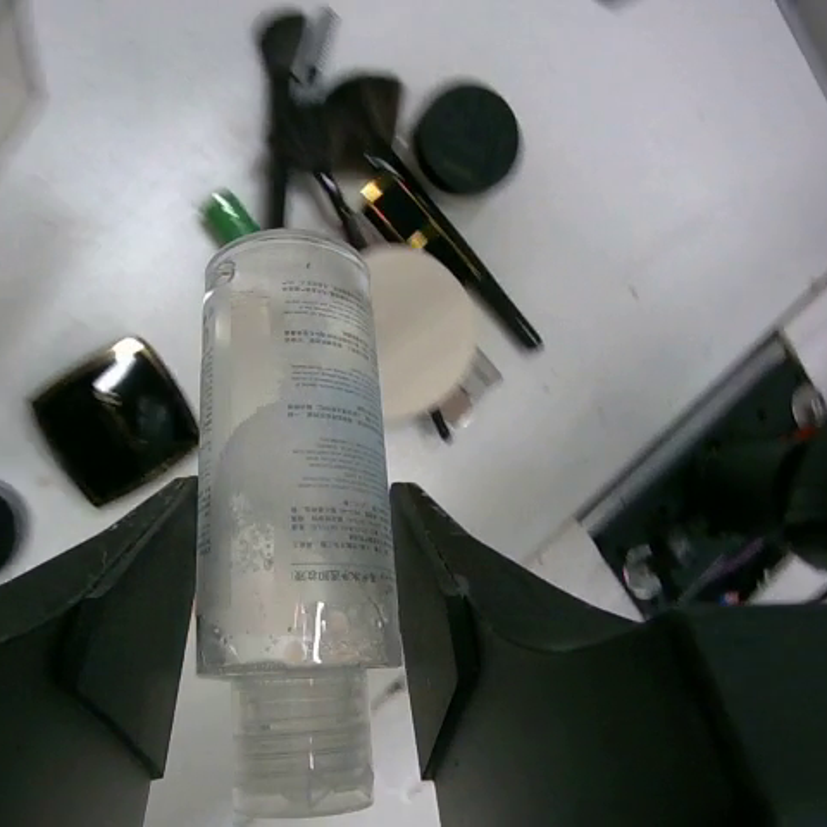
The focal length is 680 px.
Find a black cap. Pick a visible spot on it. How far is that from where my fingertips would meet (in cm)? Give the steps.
Where the fingertips would meet: pixel (306, 496), depth ~ 14.9 cm
Black cap: pixel (469, 133), depth ~ 36.4 cm
Ahead = object depth - fingertip depth = 36.4 - 14.9 = 21.5 cm
Right of the fingertips ~ 8.0 cm
Down from the fingertips ~ -17.3 cm
Straight-line distance = sqrt(ahead**2 + right**2 + down**2) = sqrt(21.5**2 + 8.0**2 + (-17.3)**2) = 28.7 cm
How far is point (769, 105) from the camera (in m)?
0.460
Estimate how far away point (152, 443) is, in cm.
32.5
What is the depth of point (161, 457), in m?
0.327
